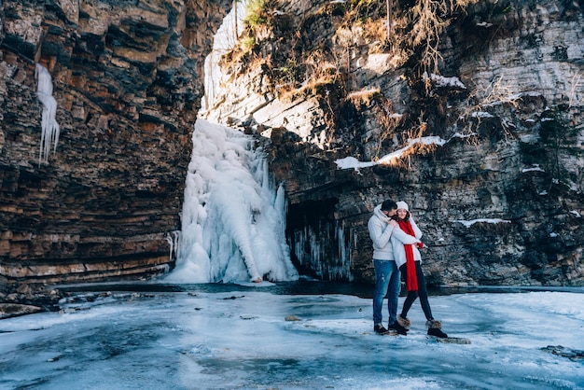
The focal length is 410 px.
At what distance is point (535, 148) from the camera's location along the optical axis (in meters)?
13.5

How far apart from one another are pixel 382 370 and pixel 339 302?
5.21m

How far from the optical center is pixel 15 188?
35.3ft

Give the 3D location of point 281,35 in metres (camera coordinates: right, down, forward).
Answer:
(-0.52, -7.65, 19.84)

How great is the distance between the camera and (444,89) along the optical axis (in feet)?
48.5

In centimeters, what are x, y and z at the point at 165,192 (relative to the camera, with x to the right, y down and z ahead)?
(-458, -8, 1495)

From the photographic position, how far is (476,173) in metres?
14.0

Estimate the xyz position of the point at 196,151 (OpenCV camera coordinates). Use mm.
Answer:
(-4062, -1843, 17531)

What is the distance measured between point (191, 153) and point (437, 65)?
965cm

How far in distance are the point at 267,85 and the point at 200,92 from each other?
5.97 metres

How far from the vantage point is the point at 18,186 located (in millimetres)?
11008

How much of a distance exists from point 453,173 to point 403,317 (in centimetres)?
1001

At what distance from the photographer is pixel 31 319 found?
6031mm

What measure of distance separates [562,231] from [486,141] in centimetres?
365

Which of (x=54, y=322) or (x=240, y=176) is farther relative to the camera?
(x=240, y=176)

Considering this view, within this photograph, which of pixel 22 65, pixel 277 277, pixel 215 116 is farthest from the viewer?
pixel 215 116

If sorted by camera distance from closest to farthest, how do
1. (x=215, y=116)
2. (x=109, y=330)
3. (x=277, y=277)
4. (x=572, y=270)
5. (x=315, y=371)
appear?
(x=315, y=371) → (x=109, y=330) → (x=572, y=270) → (x=277, y=277) → (x=215, y=116)

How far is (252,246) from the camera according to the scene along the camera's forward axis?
51.4ft

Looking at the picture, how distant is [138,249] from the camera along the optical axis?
14570 millimetres

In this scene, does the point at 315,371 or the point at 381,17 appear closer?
the point at 315,371

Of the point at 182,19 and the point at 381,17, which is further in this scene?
the point at 381,17

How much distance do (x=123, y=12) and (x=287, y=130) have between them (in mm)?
8075

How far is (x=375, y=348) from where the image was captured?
4250 mm
